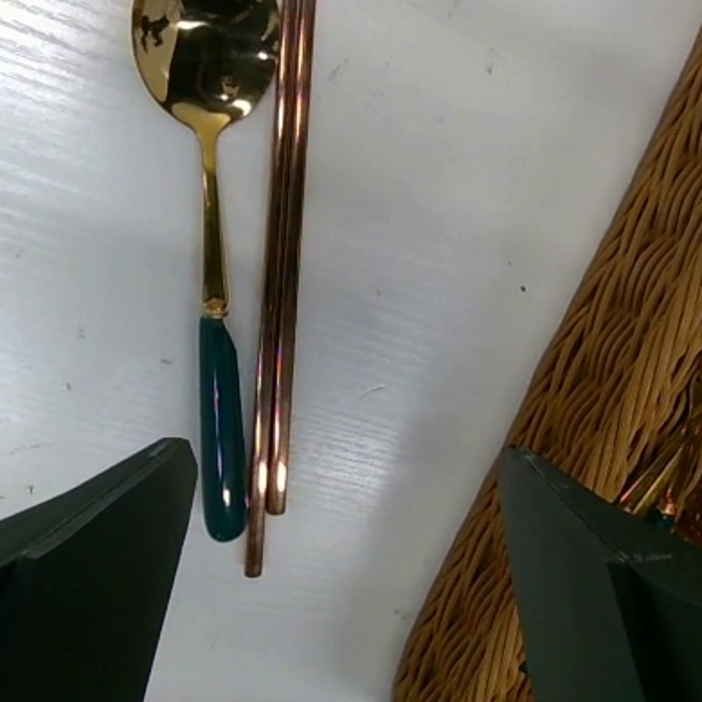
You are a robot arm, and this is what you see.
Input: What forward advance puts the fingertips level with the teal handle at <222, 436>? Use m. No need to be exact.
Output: 0.05 meters or so.
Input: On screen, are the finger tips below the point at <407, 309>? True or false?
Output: True.
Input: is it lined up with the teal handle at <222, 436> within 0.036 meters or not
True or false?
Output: False
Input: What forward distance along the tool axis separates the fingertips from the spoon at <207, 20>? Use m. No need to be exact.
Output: Looks like 0.09 meters.
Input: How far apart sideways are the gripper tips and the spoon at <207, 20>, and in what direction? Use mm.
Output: 34 millimeters left, more or less.
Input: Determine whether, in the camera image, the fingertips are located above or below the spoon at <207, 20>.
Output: In the camera image, the fingertips are below the spoon at <207, 20>.
